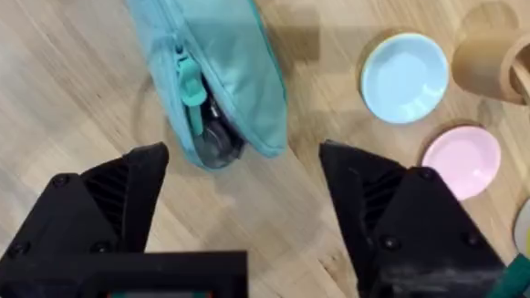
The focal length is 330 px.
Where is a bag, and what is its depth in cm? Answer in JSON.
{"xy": [211, 44], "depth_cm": 21.2}
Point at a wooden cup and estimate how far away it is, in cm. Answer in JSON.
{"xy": [493, 61], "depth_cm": 26.5}
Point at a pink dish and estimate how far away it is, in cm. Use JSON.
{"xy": [462, 159], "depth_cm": 33.3}
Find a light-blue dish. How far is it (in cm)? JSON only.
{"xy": [404, 77], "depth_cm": 30.4}
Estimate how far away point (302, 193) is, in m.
0.342
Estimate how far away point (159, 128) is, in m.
0.315
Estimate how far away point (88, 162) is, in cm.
32.1
